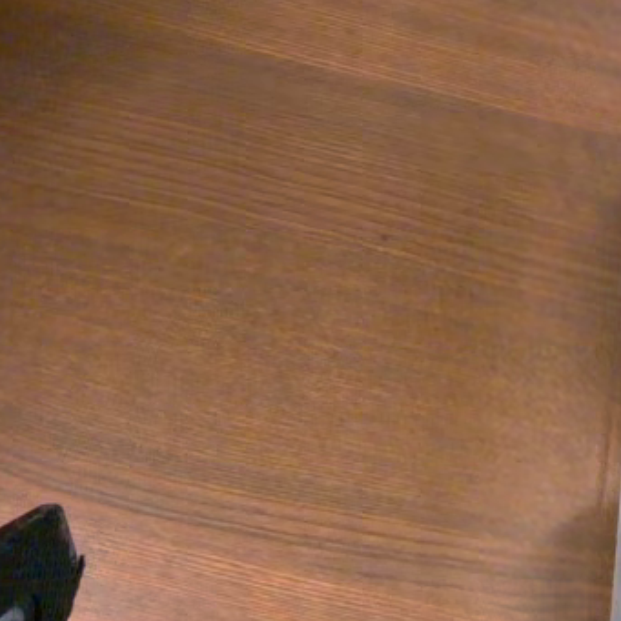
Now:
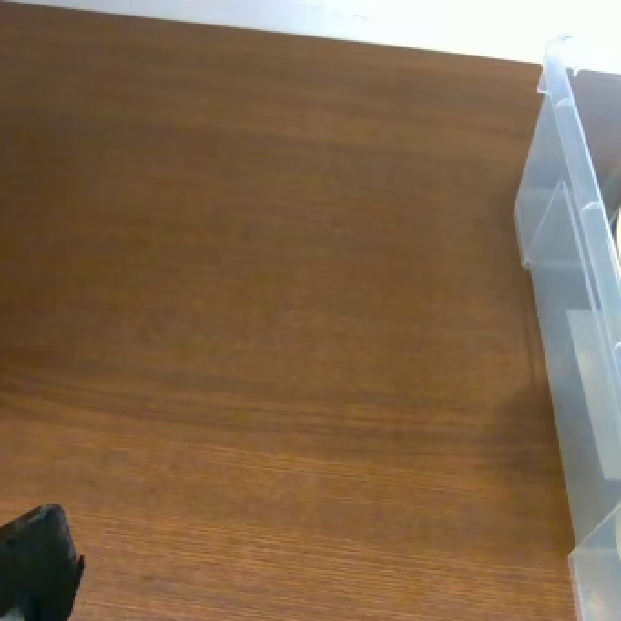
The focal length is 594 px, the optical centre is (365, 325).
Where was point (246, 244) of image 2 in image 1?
[258, 263]
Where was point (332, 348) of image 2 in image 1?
[356, 434]
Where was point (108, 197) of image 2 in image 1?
[74, 168]
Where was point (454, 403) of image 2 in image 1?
[496, 523]
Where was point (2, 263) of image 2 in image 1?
out of view
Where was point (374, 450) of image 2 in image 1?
[391, 576]
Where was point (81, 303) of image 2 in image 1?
[46, 341]
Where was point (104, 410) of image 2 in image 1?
[81, 496]
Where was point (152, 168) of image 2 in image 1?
[133, 119]
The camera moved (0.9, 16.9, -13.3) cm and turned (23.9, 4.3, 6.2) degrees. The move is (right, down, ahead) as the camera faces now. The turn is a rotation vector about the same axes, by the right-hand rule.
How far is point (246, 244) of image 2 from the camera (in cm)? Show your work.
Match in image 1: (258, 263)
Lens distortion: small
Without the rotation = (258, 263) rotated by (-23.9, -4.3, -6.2) degrees = (212, 534)
Shift in y = 534 − 244 = 290 px
Pixels from centre = 534 − 325 = 209 px
Depth = (focal length × move down − pixels from centre × move ahead) ÷ shift = (594 × 16.9 − 209 × (-13.3)) ÷ 290 = (10038.6 − (-2779.7)) ÷ 290 = 12818.3 ÷ 290 = 44.2 cm
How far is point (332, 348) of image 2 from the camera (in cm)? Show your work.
Match in image 1: (356, 434)
Lens distortion: small
Without the rotation = (356, 434) rotated by (-23.9, -4.3, -6.2) degrees = (334, 734)
Shift in y = 734 − 348 = 386 px
Pixels from centre = 734 − 325 = 409 px
Depth = (focal length × move down − pixels from centre × move ahead) ÷ shift = (594 × 16.9 − 409 × (-13.3)) ÷ 386 = (10038.6 − (-5439.7)) ÷ 386 = 15478.3 ÷ 386 = 40.1 cm
